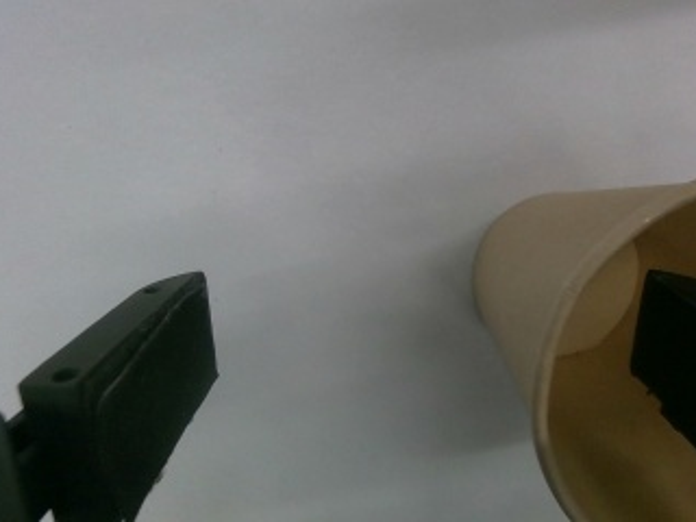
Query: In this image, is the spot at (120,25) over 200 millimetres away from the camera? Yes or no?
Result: No.
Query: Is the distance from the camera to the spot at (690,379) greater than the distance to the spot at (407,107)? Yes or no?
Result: No.
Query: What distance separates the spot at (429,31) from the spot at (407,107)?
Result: roughly 22 millimetres
